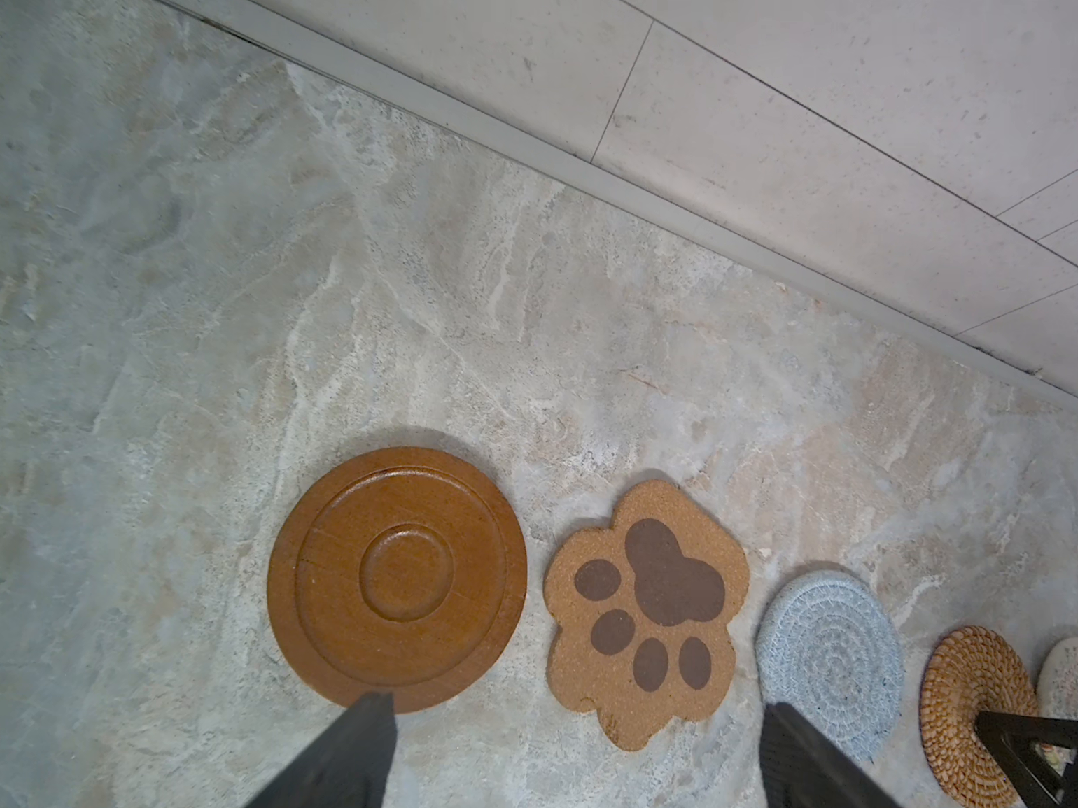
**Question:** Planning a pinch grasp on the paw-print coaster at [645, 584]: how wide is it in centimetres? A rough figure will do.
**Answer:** Around 12 centimeters across.

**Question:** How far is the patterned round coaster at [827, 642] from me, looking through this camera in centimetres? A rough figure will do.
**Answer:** It's 28 centimeters away.

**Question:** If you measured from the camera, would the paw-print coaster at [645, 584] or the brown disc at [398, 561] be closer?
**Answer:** That would be the brown disc.

